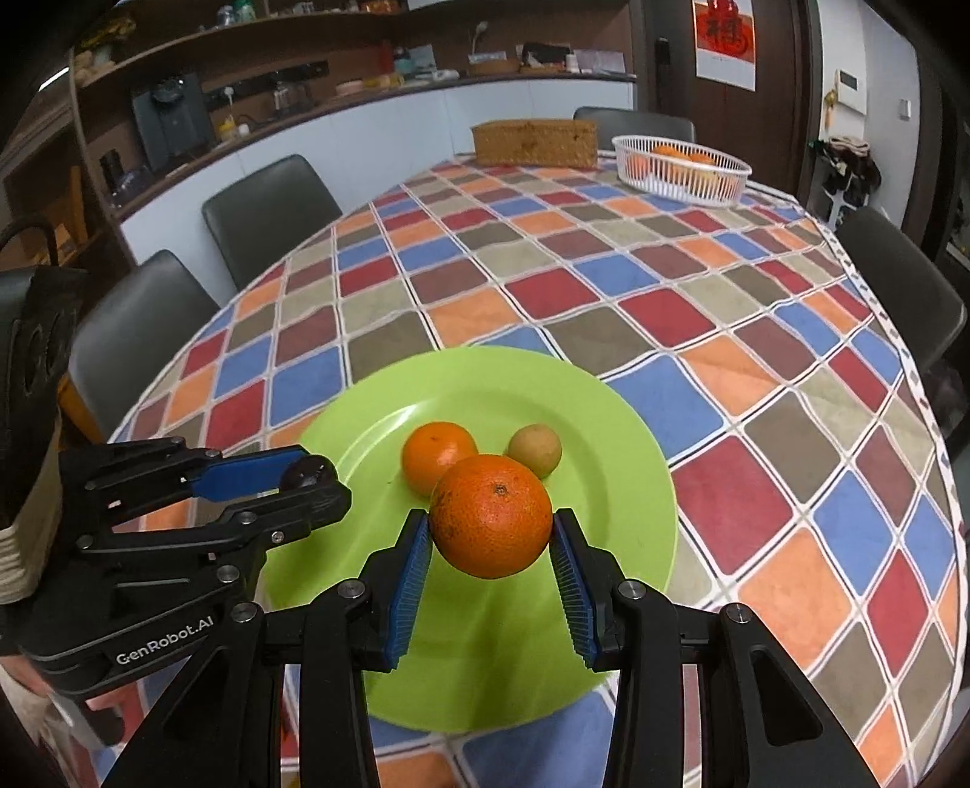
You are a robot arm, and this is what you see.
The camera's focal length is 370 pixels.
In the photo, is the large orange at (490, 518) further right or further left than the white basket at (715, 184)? left
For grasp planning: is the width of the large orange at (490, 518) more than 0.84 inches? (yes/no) yes
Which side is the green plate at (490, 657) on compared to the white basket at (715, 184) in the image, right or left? left
